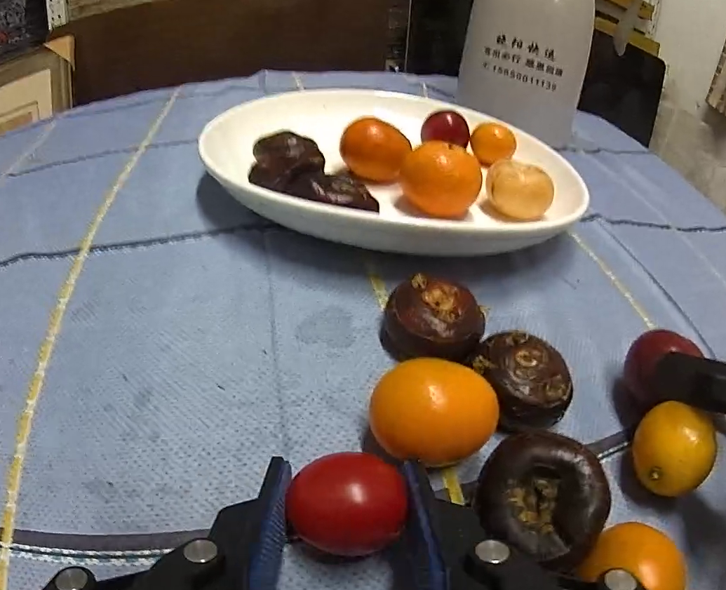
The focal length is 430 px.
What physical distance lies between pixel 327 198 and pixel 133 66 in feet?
3.387

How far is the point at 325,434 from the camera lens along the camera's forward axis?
0.462ft

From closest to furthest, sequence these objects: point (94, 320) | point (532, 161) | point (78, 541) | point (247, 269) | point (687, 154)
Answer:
1. point (78, 541)
2. point (94, 320)
3. point (247, 269)
4. point (532, 161)
5. point (687, 154)

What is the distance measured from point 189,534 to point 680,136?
1.794 m

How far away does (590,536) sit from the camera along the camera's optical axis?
0.298 feet

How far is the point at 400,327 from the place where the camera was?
16.3cm

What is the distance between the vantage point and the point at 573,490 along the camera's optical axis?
10.0 centimetres

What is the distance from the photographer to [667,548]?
3.21 inches

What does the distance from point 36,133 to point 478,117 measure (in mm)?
501

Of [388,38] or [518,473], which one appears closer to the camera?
[518,473]

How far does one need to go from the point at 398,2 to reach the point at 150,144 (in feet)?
3.194

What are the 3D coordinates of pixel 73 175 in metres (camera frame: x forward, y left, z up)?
(0.295, 0.239, 0.112)

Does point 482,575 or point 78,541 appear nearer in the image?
point 482,575

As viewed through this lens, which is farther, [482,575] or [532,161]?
[532,161]

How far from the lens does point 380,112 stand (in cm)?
36.9

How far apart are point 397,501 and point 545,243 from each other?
211 mm

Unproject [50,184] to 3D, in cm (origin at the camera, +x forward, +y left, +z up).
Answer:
(28.2, 25.4, 10.3)

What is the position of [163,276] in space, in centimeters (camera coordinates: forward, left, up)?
(19.7, 9.8, 1.2)

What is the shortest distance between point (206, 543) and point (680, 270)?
13.76 inches

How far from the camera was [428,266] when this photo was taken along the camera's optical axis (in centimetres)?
22.0

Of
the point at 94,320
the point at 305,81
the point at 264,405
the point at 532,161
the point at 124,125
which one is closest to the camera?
the point at 264,405

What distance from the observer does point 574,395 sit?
0.166 metres

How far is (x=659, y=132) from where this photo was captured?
4.233 feet
